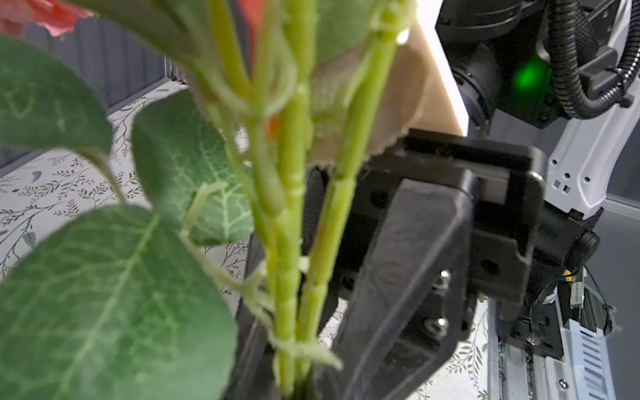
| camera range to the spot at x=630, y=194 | 81.0 cm |
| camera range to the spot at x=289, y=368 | 8.7 cm |
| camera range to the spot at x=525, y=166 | 13.7 cm |
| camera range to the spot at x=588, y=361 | 54.2 cm |
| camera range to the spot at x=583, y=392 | 51.2 cm |
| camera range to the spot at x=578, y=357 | 54.3 cm |
